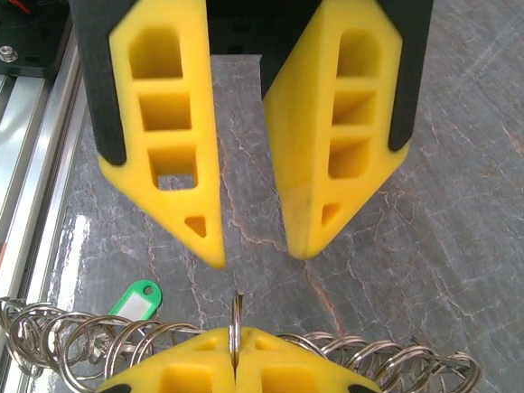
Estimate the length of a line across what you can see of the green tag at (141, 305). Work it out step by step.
Real size: about 2.3 cm
Endpoints: (125, 292), (153, 315)
Size in pixels = sqrt((153 - 125)^2 + (315 - 292)^2) = 36 px
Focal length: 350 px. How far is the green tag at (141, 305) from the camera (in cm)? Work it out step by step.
Depth = focal length * real size / size in pixels = 350 * 2.3 / 36 = 22.4 cm
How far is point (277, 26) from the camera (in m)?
0.109
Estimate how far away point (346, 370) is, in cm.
6.9
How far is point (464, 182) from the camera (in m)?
0.304
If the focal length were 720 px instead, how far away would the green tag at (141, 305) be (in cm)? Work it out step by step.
Depth = focal length * real size / size in pixels = 720 * 2.3 / 36 = 46.0 cm
